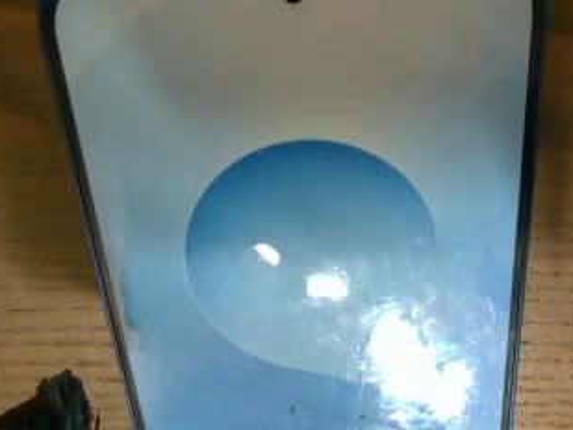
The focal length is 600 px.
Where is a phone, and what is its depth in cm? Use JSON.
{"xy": [299, 88], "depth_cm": 9.4}
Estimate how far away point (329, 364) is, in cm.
11.5
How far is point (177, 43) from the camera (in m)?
0.091
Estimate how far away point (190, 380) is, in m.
0.115
